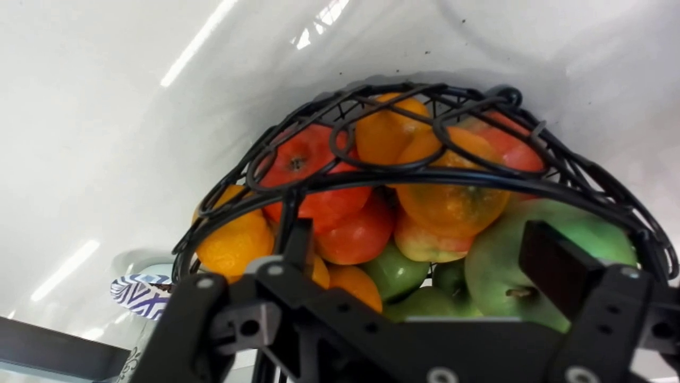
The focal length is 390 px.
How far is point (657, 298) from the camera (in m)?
0.112
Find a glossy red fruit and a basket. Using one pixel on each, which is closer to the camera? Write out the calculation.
Glossy red fruit: at (353, 237), depth ≈ 22.4 cm
Basket: at (414, 176), depth ≈ 15.3 cm
Depths: 15.3 < 22.4
Closer: basket
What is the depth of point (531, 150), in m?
0.198
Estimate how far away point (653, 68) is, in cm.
22.2
